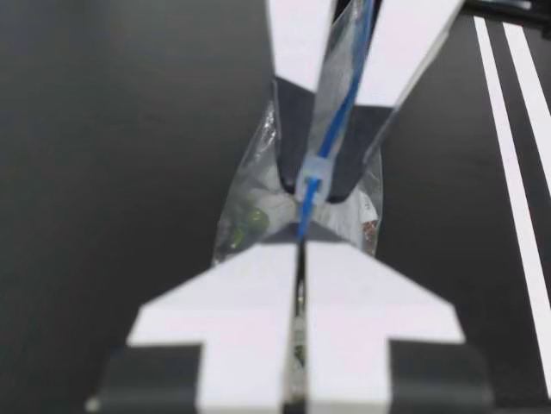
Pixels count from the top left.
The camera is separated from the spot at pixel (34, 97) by 382 millimeters.
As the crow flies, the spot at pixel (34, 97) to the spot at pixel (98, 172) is 87 millimeters.
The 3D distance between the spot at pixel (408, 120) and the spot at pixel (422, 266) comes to 137 millimeters.
